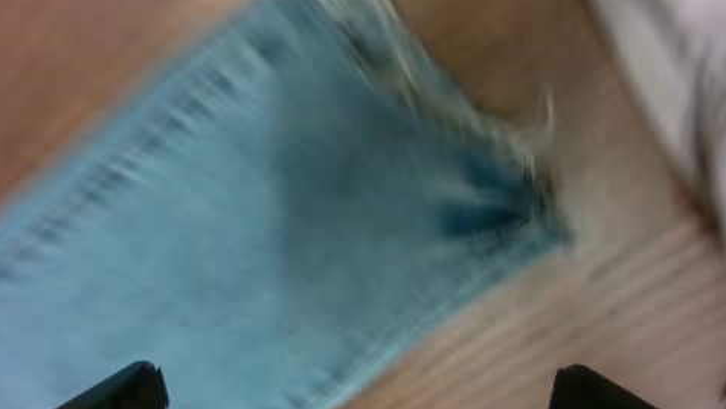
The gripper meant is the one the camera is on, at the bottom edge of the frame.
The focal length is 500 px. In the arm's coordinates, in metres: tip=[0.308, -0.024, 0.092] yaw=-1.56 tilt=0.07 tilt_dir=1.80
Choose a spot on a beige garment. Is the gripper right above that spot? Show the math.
Beige garment: at (722, 6)
Spot straight below the gripper: (375, 188)
Offset right in the image ≈ 0.087 m
Offset up in the image ≈ 0.066 m
Image right, in the arm's axes = (cos(yaw), sin(yaw)) = (cos(-1.56), sin(-1.56)) = (0.011, -1.000)
Image up, in the arm's axes = (-sin(yaw), cos(yaw)) = (1.000, 0.011)
Move = offset right · image right + offset up · image up = 0.087 · (0.011, -1.000) + 0.066 · (1.000, 0.011) = (0.067, -0.086) m
New position = tip + move = (0.308, -0.024) + (0.067, -0.086) = (0.375, -0.110) m
Length of the move = √(0.067² + (-0.086)²) = 0.109 m
Lined up (within 0.02 m)? 0.109 ≥ 0.02, so no
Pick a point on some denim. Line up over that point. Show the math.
Denim: at (298, 203)
Spot straight below the gripper: (375, 188)
Offset right in the image ≈ -0.029 m
Offset up in the image ≈ -0.008 m
Image right, in the arm's axes = (cos(yaw), sin(yaw)) = (cos(-1.56), sin(-1.56)) = (0.011, -1.000)
Image up, in the arm's axes = (-sin(yaw), cos(yaw)) = (1.000, 0.011)
Move = offset right · image right + offset up · image up = -0.029 · (0.011, -1.000) + (-0.008) · (1.000, 0.011) = (-0.008, 0.029) m
New position = tip + move = (0.308, -0.024) + (-0.008, 0.029) = (0.300, 0.005) m
Length of the move = √((-0.008)² + 0.029²) = 0.030 m
Lined up before moving (within 0.02 m)? 0.030 ≥ 0.02, so no
